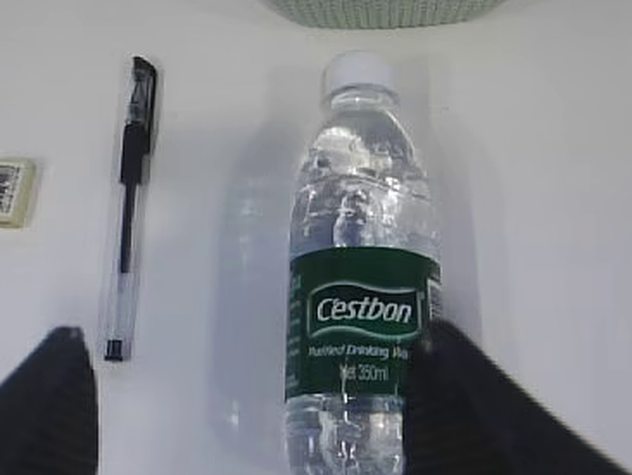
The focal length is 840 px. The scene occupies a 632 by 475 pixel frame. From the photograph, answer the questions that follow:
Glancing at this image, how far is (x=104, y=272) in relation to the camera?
0.39 metres

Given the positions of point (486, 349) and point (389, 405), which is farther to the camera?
point (486, 349)

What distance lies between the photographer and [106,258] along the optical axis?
389 mm

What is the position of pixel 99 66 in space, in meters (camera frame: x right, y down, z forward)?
(-0.111, -0.087, 0.423)

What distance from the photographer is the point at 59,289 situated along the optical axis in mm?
386

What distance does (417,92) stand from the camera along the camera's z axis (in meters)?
0.40

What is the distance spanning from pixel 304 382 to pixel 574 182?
0.16 m

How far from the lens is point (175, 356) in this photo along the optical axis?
0.37 metres

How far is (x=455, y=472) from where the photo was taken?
3.90 inches

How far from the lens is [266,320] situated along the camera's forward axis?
37.4cm

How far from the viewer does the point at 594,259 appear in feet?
1.21

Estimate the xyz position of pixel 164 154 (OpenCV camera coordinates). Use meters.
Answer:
(-0.073, -0.040, 0.404)

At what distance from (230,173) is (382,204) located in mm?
97

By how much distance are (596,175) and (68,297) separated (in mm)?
242

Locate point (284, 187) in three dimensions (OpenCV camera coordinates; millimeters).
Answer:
(-15, -23, 393)

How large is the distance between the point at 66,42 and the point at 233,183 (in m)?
0.12

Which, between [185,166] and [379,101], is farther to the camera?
[185,166]

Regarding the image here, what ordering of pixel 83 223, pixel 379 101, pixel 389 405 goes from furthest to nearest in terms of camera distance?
pixel 83 223 > pixel 379 101 > pixel 389 405

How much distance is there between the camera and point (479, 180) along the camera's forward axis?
38.6 centimetres

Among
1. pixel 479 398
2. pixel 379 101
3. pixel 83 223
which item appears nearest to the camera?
pixel 479 398

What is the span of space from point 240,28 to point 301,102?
5.4cm

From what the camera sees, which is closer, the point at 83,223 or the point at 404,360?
the point at 404,360

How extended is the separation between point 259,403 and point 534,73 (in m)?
0.20
